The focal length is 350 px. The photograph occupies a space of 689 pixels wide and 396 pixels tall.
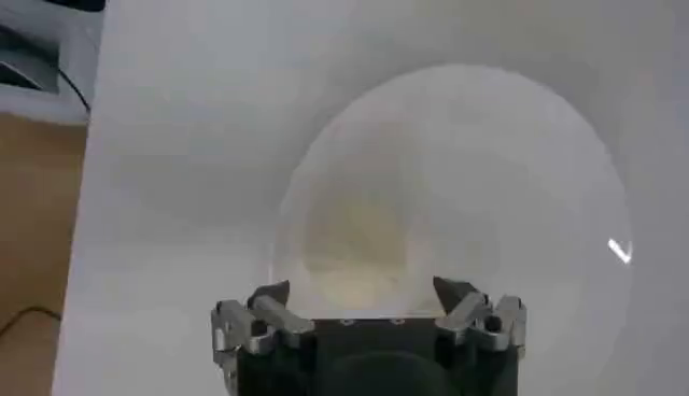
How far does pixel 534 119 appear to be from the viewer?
0.934 ft

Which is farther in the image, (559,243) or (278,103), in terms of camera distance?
(559,243)

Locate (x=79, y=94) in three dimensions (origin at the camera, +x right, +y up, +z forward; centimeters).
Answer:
(-52.7, 21.4, 68.1)

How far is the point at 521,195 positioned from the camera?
0.300m

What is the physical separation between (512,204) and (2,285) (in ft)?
3.753

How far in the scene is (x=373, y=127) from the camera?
27.0 cm

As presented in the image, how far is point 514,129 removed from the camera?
288 mm

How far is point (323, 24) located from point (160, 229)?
7.84 inches

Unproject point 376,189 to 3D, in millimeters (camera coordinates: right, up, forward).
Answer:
(23, 11, 279)

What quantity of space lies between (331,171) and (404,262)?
0.312ft

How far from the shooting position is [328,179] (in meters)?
0.266

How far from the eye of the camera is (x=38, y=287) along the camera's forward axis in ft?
2.827

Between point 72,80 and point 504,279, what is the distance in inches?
32.65

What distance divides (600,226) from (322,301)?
0.253m

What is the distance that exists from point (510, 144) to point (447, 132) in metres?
0.057

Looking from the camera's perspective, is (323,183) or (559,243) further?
(559,243)

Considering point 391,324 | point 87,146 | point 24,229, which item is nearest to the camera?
point 391,324

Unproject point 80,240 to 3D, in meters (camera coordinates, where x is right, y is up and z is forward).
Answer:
(-0.193, -0.027, 0.250)

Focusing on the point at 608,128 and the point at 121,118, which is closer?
the point at 121,118

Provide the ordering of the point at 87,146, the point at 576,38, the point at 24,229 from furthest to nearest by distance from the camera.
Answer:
the point at 24,229 → the point at 576,38 → the point at 87,146

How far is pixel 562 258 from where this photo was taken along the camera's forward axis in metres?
0.311

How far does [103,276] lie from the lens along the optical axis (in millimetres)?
254

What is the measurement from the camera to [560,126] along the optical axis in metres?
0.285
